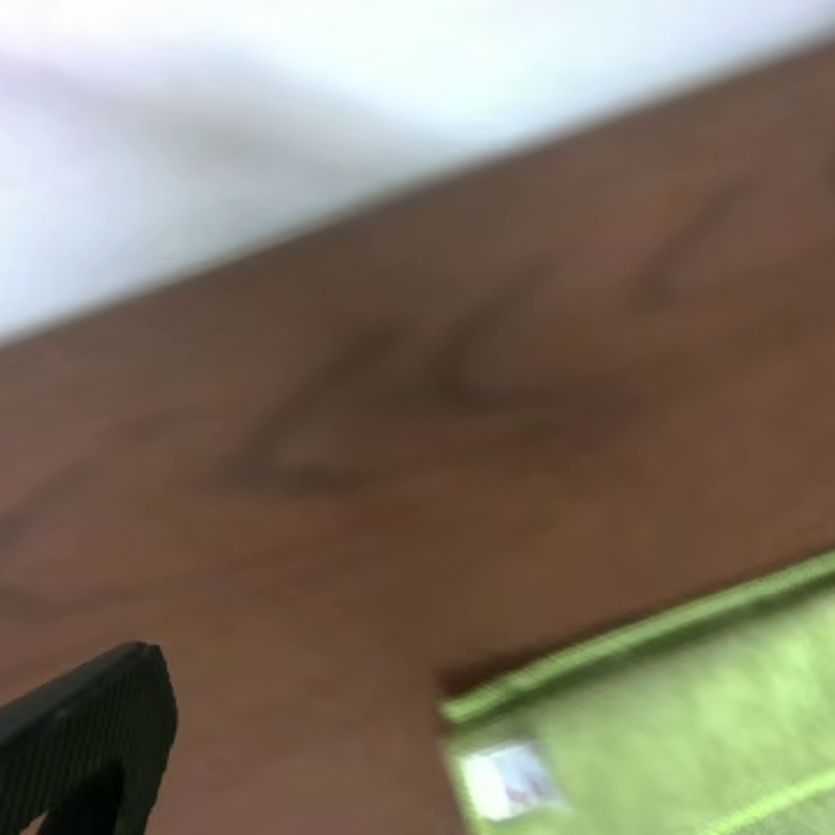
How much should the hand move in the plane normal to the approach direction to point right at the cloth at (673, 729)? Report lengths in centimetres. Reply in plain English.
Go 5.8 centimeters right and 14.1 centimeters down.
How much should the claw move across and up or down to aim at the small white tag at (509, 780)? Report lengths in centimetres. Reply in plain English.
Go 0.0 centimeters right and 14.7 centimeters down.
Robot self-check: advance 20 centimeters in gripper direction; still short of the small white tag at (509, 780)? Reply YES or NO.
NO
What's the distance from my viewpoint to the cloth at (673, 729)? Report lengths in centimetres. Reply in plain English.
I'd estimate 26.3 centimeters.
